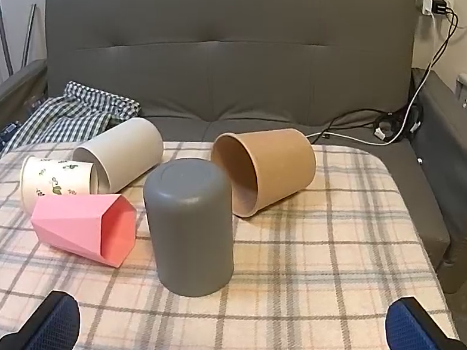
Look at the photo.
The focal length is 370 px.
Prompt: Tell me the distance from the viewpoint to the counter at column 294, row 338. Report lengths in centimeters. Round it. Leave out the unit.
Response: 27

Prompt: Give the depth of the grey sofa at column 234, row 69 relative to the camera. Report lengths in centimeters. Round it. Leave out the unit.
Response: 101

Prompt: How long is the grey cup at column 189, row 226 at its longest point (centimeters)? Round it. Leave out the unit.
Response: 12

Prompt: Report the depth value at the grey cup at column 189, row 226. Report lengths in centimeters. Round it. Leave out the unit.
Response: 27

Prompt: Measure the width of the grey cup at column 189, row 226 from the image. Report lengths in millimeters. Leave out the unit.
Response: 65

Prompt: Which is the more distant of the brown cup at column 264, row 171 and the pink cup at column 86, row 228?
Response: brown cup

